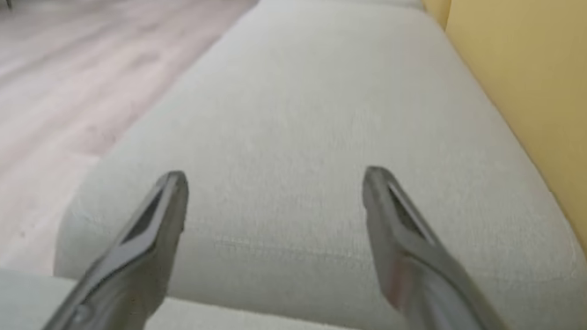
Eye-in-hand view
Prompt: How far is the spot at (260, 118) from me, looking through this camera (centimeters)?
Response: It's 56.6 centimeters away.

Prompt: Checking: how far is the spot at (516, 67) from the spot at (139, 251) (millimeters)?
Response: 780 millimeters or so.

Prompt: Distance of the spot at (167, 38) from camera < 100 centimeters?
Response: No.

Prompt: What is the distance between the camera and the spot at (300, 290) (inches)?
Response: It's 16.1 inches away.

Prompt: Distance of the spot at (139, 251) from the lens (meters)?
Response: That's 0.081 meters.

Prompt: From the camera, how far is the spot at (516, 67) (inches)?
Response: Depth: 28.7 inches.

